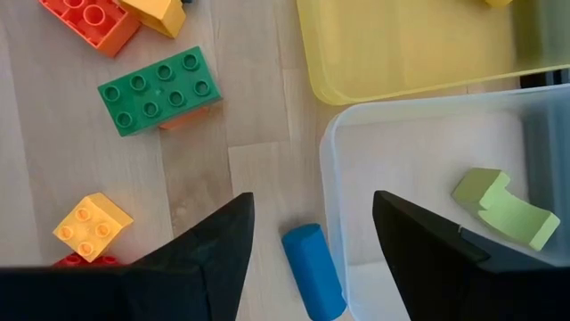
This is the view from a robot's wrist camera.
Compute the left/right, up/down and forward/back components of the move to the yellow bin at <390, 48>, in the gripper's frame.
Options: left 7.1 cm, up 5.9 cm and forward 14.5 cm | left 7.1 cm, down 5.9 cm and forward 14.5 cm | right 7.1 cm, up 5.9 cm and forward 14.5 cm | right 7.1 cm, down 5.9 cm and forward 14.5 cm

right 7.1 cm, up 5.9 cm and forward 14.5 cm

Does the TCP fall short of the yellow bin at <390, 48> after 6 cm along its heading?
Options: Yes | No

Yes

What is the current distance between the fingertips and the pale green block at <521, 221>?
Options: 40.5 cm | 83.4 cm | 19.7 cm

19.7 cm

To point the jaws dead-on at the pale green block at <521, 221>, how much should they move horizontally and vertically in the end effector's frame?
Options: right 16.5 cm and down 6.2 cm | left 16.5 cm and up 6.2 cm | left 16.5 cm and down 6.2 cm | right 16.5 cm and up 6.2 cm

right 16.5 cm and down 6.2 cm

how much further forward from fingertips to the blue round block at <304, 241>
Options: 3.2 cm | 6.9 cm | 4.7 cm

6.9 cm

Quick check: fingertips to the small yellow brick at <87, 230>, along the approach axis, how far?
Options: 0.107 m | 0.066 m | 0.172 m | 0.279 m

0.066 m

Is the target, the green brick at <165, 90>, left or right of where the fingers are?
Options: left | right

left

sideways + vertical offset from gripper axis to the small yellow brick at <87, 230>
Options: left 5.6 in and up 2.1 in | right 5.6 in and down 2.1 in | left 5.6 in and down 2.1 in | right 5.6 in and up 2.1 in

left 5.6 in and down 2.1 in

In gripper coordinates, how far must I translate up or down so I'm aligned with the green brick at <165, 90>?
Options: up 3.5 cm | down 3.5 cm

up 3.5 cm

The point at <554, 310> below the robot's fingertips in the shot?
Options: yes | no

yes

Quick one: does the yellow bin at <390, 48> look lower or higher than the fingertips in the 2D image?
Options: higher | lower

higher

